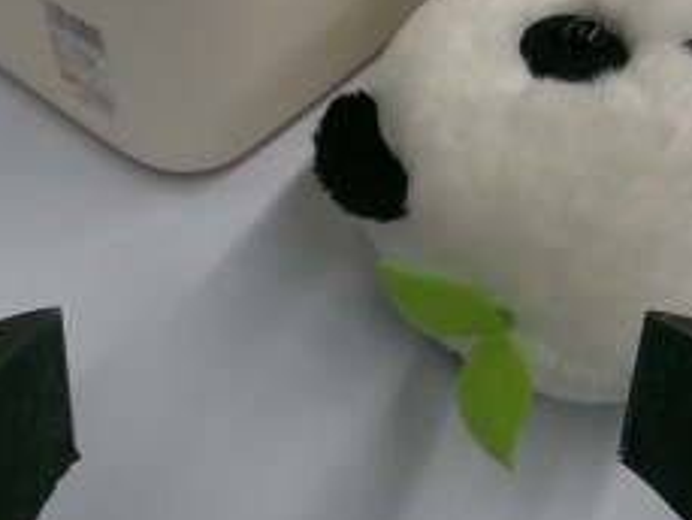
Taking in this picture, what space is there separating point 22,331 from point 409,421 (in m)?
0.141

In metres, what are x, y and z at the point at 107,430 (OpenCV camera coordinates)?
(-0.069, 0.050, 0.182)

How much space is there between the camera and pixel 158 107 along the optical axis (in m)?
0.206

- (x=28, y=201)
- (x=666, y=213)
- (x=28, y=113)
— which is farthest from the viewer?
(x=28, y=113)

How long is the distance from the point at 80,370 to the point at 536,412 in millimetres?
143

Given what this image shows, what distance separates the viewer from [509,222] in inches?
5.96

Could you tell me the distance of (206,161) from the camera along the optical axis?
9.10 inches

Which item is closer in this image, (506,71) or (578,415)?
(506,71)

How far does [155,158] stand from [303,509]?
128 millimetres

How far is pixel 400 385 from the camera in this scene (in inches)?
8.19

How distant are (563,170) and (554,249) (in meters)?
0.017

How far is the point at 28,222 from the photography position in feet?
0.714

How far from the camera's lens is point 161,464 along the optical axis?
179 mm

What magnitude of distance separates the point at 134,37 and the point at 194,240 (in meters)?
0.070

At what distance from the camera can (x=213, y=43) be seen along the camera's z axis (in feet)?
0.611

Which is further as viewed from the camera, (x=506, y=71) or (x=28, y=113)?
(x=28, y=113)

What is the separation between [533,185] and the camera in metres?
0.148

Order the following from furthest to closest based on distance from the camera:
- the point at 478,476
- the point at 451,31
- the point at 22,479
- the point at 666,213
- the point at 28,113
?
1. the point at 28,113
2. the point at 478,476
3. the point at 451,31
4. the point at 666,213
5. the point at 22,479

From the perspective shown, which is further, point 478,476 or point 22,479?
point 478,476

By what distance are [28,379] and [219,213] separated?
159 millimetres

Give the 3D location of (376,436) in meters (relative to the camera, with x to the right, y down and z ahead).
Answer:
(0.009, 0.053, 0.196)

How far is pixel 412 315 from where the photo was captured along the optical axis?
16.7cm

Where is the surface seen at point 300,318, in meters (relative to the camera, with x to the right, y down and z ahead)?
(-0.015, 0.020, 0.216)
